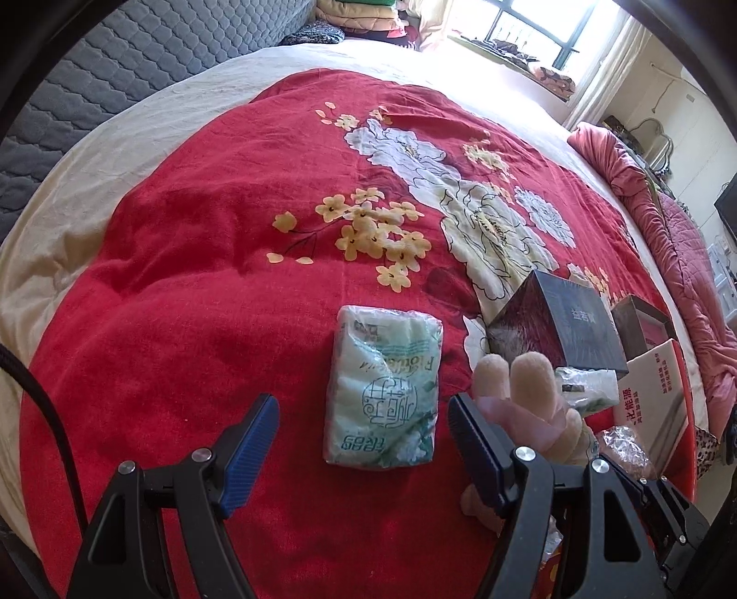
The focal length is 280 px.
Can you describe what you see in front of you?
I see a plastic-wrapped pack with green print lying on a red floral bedspread between two grippers, with boxes and a plush toy on the right and a window in the background.
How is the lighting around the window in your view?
Very bright, somewhat overexposed
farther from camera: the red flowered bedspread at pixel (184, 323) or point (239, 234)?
Point (239, 234).
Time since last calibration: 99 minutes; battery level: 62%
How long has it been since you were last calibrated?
It has been 99 minutes since my last calibration.
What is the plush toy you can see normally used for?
Playing with or cuddling
